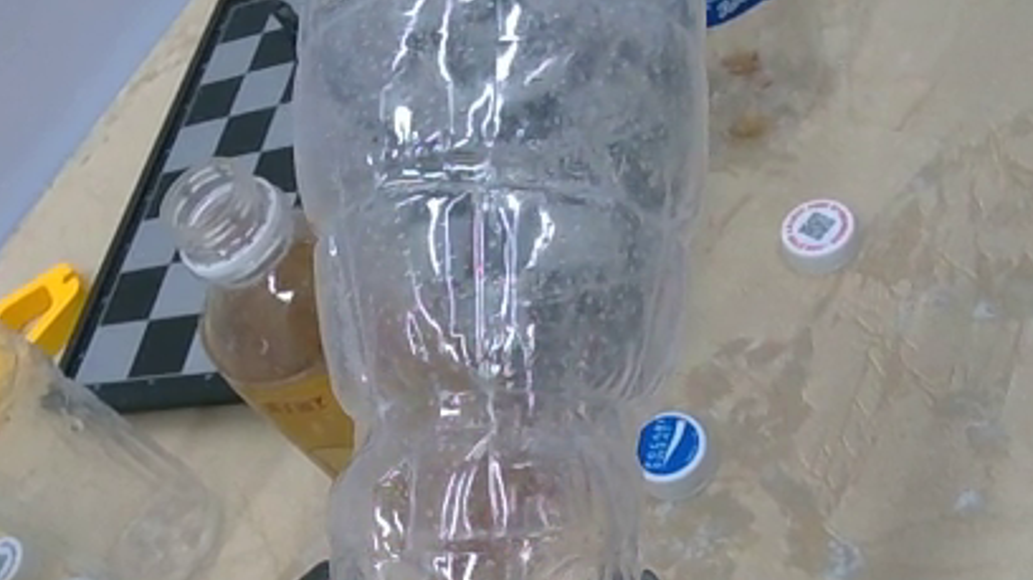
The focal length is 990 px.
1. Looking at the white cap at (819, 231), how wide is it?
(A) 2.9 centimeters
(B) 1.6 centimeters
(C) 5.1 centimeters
A
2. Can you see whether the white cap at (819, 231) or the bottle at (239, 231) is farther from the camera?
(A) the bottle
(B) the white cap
B
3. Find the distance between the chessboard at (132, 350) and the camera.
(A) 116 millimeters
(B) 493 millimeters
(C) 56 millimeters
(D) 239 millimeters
B
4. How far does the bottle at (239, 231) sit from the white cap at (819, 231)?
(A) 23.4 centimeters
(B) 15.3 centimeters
A
